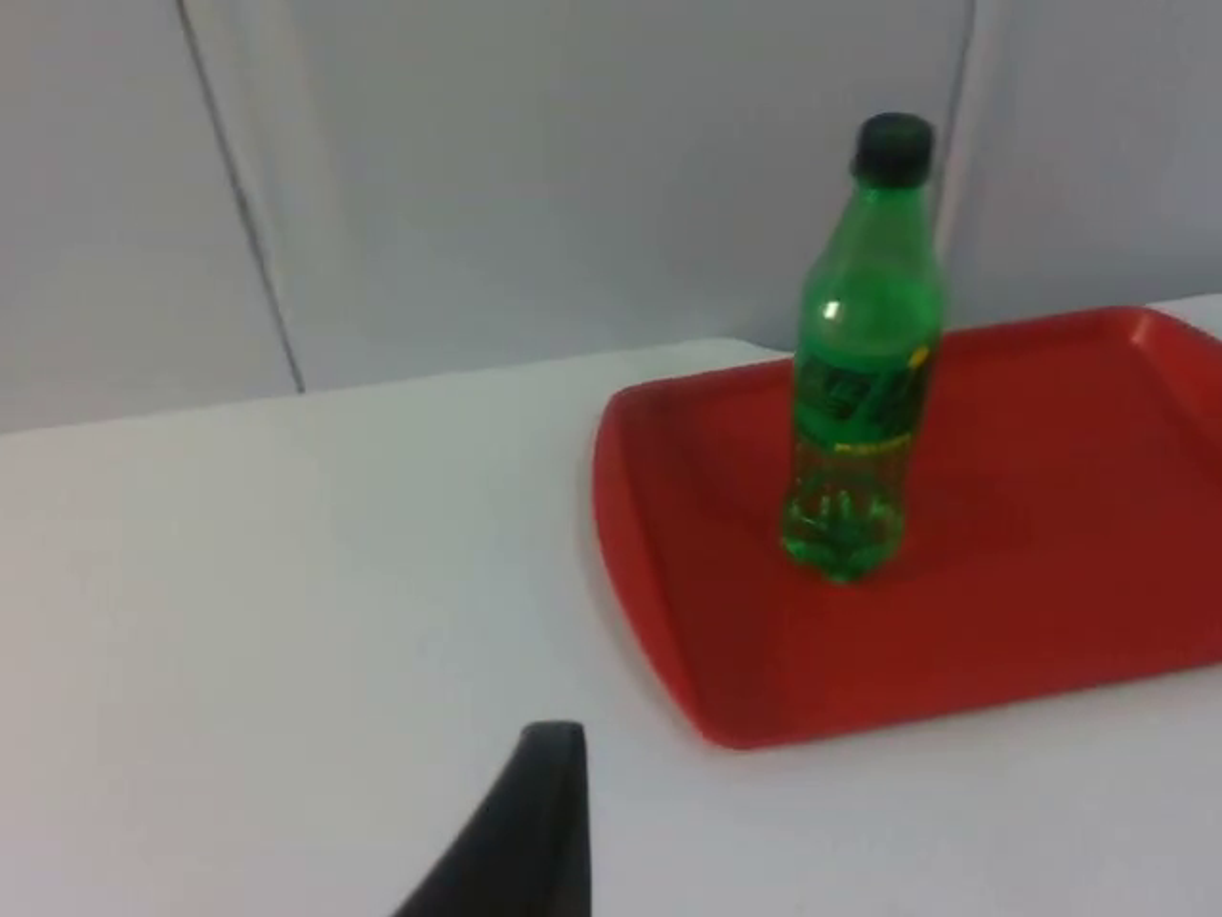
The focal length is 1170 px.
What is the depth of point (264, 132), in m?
0.60
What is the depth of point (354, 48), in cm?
57.4
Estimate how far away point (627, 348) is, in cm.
74.6
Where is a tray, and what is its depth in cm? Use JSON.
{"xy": [1054, 568], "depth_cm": 60.4}
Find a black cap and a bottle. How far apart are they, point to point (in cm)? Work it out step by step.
Black cap: pixel (892, 157), depth: about 43.6 cm
Bottle: pixel (875, 291), depth: about 47.6 cm
Gap in the image plane: about 4.3 cm
Depth gap = 47.6 - 43.6 = 4.0 cm
Total distance = sqrt(gap in the image plane^2 + depth gap^2) = sqrt(4.3^2 + 4.0^2) = 5.9 cm
